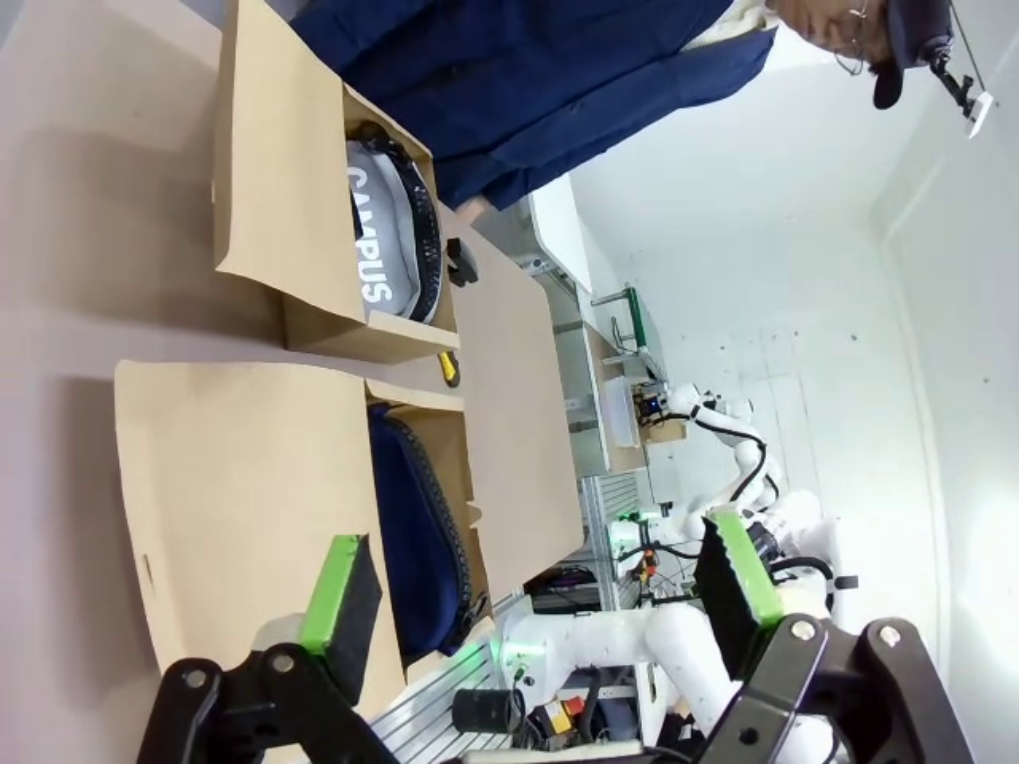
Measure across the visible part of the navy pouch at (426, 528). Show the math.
Real span ~ 20.2 cm
Edge pixels: (409, 426), (447, 654)
Span in the image = sqrt((447 - 409)**2 + (654 - 426)**2) = 231 px
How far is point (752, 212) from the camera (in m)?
3.150
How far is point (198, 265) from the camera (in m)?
0.394
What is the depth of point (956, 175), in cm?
216.4
